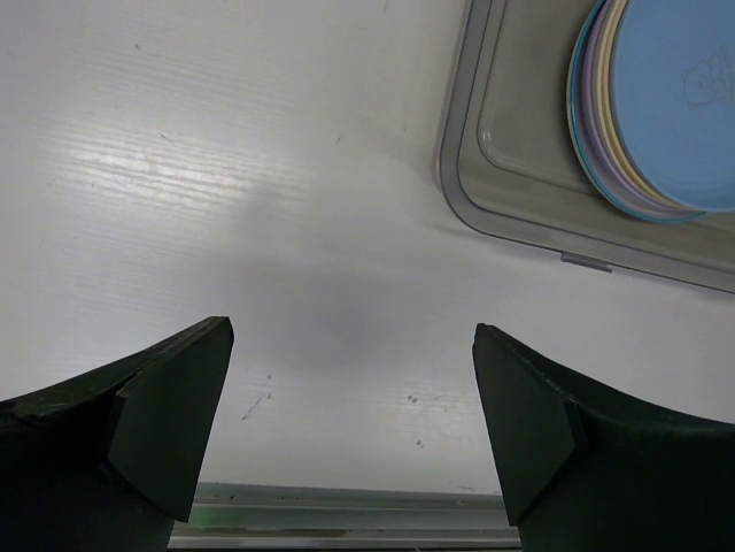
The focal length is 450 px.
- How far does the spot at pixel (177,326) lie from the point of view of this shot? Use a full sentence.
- The spot at pixel (177,326) has a depth from the camera of 32 cm.
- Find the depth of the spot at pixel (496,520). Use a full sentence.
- From the lens, the spot at pixel (496,520) is about 41 cm away.
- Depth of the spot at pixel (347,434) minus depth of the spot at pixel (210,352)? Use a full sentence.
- With the spot at pixel (210,352) set to zero depth, the spot at pixel (347,434) sits at 23 cm.
